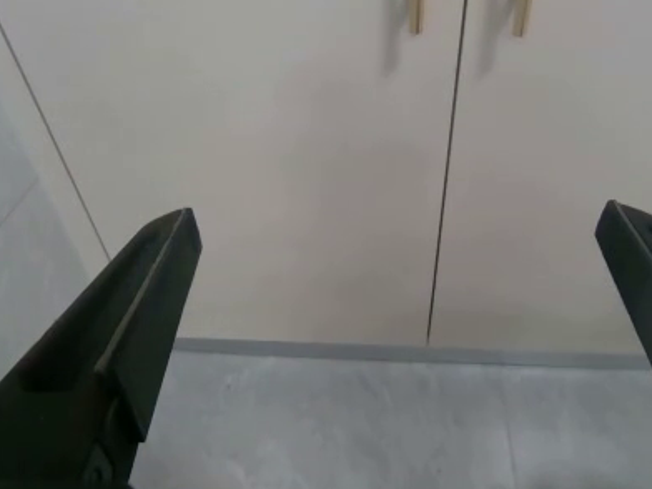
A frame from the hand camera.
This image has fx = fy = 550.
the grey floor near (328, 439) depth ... 30 inches.
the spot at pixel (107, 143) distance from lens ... 21 inches.
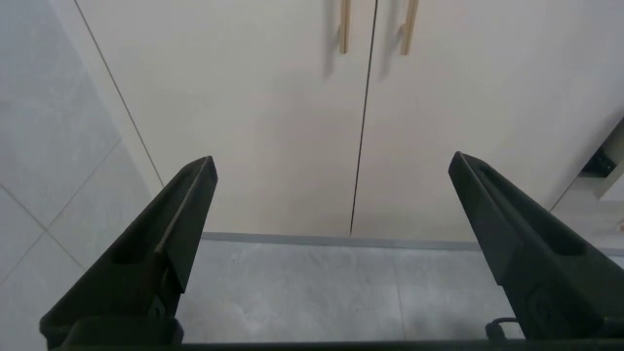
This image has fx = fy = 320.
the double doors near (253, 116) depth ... 20 inches.
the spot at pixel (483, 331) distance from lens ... 27 inches.
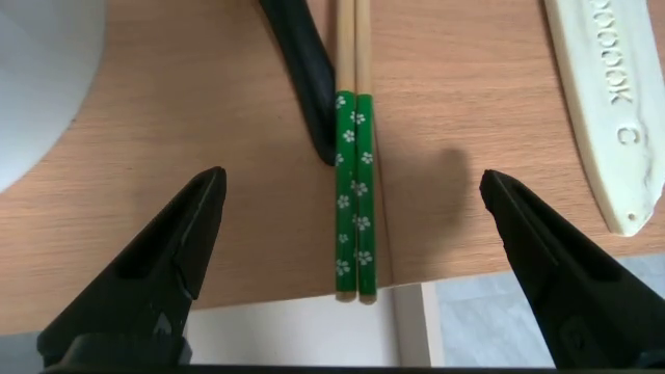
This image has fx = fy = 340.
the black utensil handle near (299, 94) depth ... 6 inches.
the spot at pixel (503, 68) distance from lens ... 6 inches.
